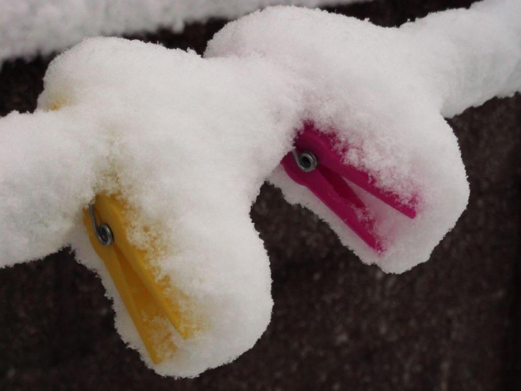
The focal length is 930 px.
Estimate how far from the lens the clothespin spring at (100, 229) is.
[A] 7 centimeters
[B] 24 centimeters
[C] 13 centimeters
B
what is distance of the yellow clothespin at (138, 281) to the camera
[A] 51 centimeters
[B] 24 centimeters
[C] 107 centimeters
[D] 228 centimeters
B
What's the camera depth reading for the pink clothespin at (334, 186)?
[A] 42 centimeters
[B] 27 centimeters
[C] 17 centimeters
B
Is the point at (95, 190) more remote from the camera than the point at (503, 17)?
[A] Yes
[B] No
B
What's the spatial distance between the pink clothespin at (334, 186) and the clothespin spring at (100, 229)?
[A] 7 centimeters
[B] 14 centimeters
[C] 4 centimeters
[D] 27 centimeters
A
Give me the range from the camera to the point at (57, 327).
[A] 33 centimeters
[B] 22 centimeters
A
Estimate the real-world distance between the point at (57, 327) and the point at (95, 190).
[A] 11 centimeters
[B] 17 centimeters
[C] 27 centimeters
A
